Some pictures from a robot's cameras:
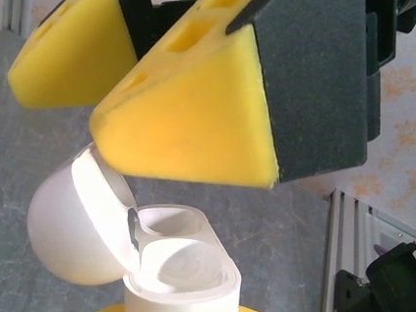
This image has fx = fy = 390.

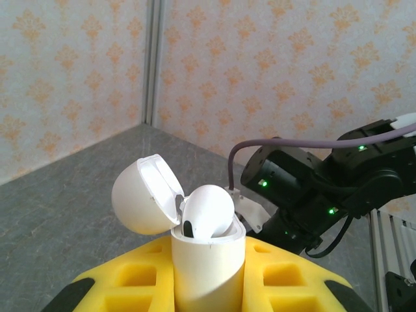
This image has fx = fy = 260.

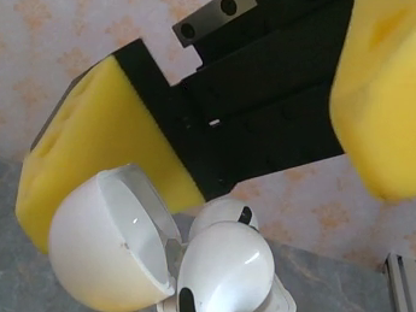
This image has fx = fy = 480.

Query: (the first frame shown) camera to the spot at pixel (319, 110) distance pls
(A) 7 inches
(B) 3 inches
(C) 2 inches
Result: (B)
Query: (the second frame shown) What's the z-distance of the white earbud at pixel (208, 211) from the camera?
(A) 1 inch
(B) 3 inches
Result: (B)
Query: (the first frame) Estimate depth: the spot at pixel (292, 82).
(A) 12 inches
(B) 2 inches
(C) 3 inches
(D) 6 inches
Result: (C)
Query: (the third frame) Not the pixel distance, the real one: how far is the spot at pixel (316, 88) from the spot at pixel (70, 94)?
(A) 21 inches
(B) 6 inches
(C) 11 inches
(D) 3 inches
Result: (D)
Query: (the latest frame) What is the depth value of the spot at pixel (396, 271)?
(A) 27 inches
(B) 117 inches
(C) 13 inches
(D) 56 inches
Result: (A)
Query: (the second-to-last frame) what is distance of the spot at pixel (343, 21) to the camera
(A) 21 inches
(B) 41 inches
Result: (A)
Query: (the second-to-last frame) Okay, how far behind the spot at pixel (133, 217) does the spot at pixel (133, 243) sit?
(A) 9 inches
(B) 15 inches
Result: (B)
